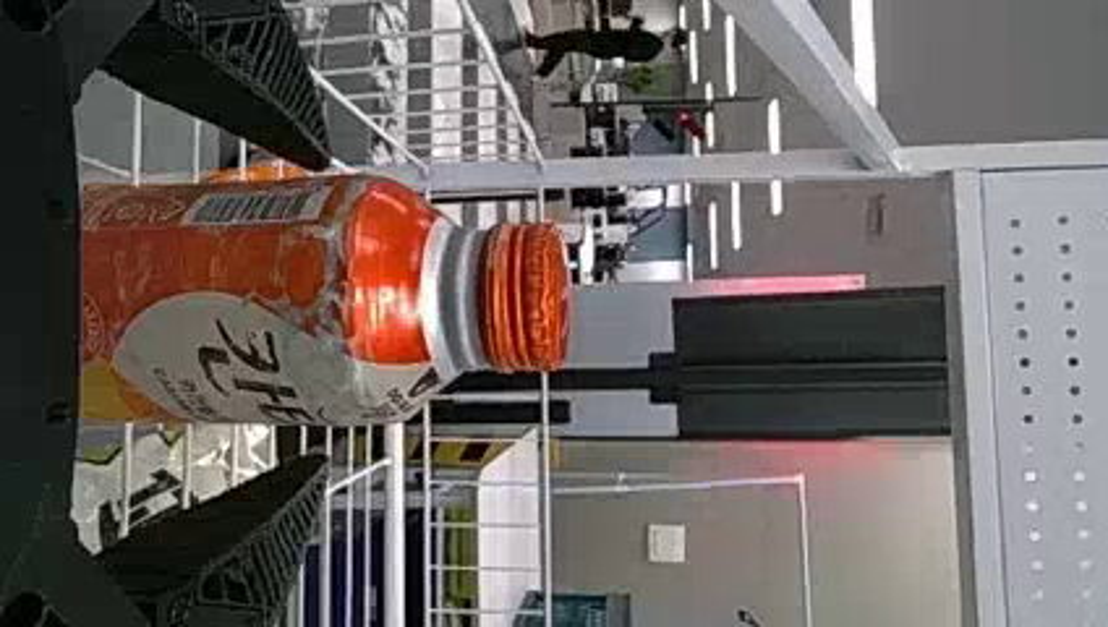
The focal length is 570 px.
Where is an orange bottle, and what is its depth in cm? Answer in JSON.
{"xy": [299, 301], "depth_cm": 11.9}
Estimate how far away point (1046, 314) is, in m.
0.316
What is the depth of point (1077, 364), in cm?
31.3
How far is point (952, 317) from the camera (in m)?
0.332
